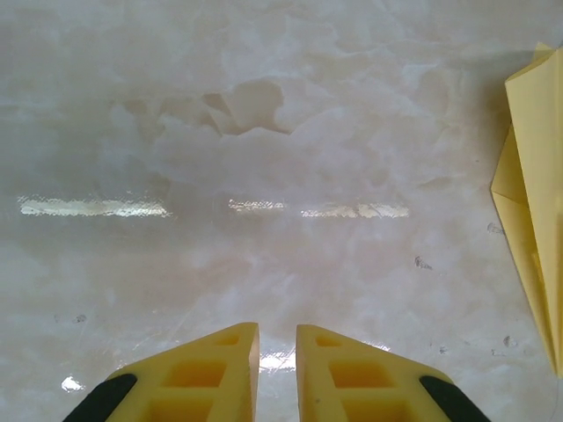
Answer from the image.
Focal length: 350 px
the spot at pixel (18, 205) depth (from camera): 15.2 cm.
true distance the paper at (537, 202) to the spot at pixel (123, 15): 23.8 cm.
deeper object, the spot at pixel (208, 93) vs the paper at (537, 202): The paper at (537, 202).
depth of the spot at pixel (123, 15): 15.7 cm.
